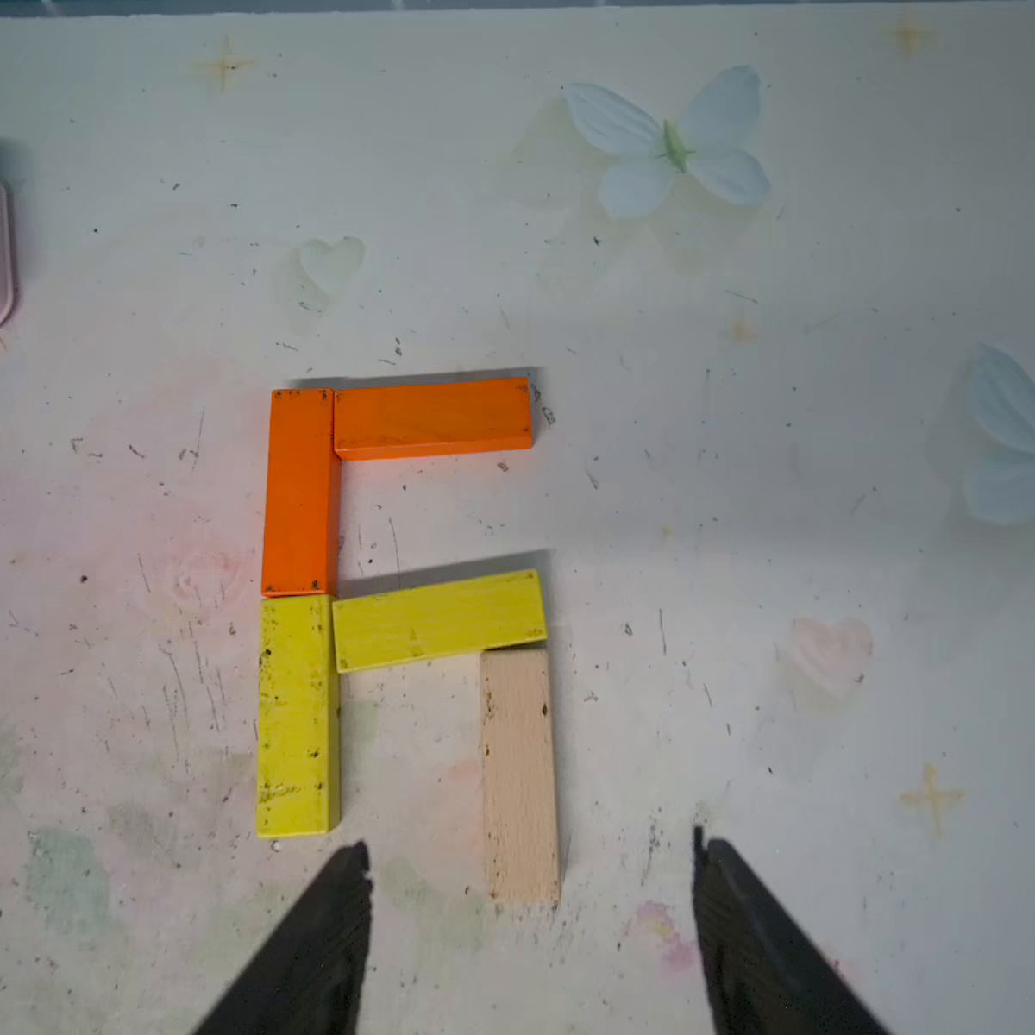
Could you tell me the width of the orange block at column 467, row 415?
3.1 cm
